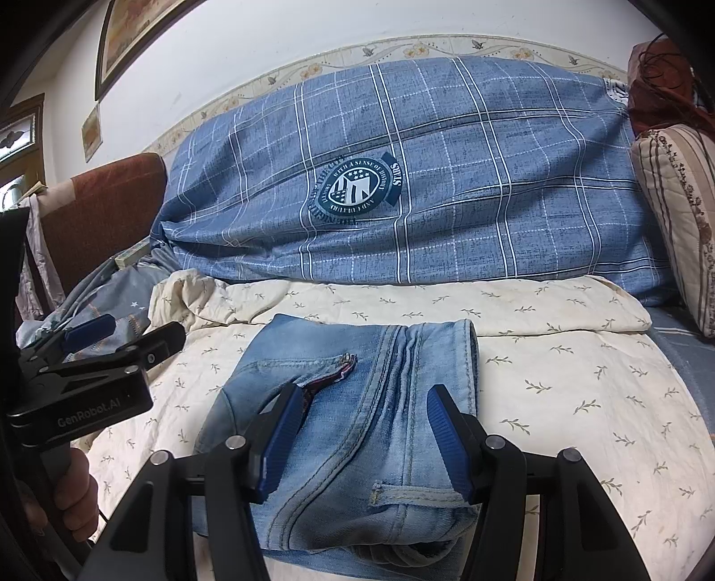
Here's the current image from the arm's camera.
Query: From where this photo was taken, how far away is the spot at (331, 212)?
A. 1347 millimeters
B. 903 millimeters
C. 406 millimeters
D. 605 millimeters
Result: C. 406 millimeters
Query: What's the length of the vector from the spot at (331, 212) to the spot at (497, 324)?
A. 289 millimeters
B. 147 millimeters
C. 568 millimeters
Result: A. 289 millimeters
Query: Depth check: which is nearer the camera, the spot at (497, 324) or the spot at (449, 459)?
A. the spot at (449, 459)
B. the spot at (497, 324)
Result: A. the spot at (449, 459)
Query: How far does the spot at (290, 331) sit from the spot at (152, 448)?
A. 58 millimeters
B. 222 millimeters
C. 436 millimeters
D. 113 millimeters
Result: B. 222 millimeters
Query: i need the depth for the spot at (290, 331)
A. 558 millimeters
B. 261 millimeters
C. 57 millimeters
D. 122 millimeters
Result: B. 261 millimeters
